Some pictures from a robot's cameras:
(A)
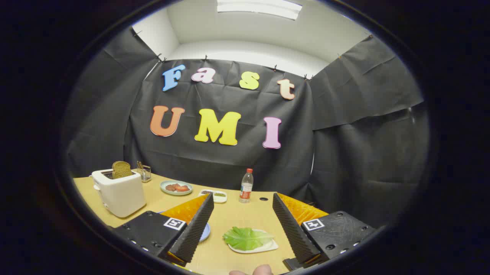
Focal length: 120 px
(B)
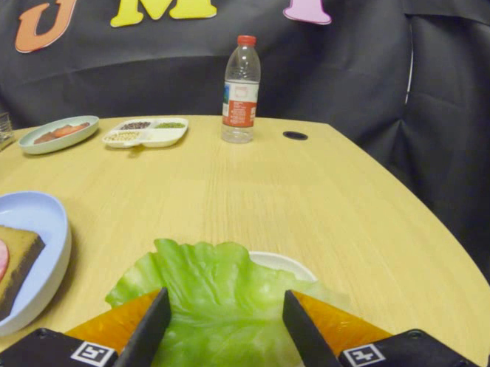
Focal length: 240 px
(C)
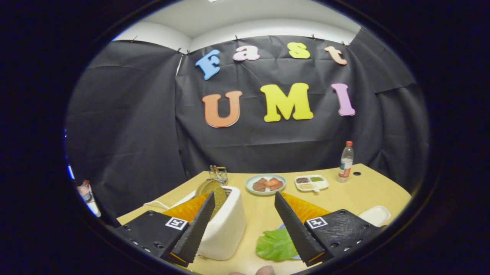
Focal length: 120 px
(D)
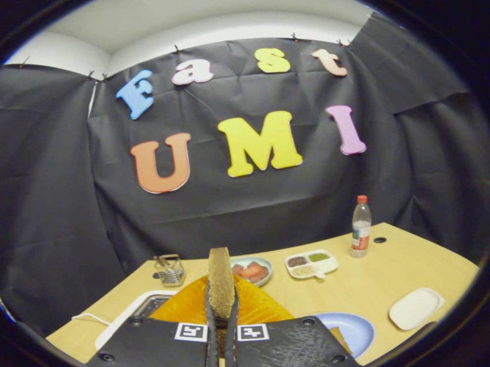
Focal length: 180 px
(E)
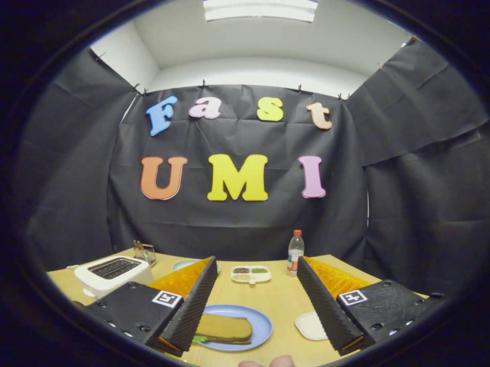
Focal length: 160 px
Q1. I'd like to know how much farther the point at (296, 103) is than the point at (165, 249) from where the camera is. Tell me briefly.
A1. 22.8 centimetres, approximately.

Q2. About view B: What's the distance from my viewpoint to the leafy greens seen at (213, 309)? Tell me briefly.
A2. The depth is 13.6 centimetres.

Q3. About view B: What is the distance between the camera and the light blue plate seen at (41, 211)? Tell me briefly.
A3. It's about 20.5 centimetres away.

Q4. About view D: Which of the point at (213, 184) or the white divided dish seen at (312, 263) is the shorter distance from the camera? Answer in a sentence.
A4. The white divided dish seen at (312, 263) is the nearer one.

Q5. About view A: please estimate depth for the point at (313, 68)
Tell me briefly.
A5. Approximately 119.6 centimetres.

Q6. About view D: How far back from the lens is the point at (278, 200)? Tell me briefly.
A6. Approximately 84.2 centimetres.

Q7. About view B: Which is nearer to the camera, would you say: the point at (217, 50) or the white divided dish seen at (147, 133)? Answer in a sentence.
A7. It looks like the white divided dish seen at (147, 133) is nearer.

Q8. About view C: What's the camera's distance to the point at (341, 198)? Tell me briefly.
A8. Looks like 33.8 centimetres.

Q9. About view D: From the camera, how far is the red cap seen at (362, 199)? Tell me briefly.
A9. The depth is 48.9 centimetres.

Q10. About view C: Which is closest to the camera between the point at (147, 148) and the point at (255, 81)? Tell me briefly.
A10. The closer one is the point at (147, 148).

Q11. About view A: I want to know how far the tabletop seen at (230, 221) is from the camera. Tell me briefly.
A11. Looks like 39.7 centimetres.

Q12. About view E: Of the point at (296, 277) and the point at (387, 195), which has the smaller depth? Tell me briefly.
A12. I'd say the point at (296, 277).

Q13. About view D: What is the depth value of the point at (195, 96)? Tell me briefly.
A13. About 85.0 centimetres from the camera.

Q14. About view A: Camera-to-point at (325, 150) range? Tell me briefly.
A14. Looks like 89.7 centimetres.

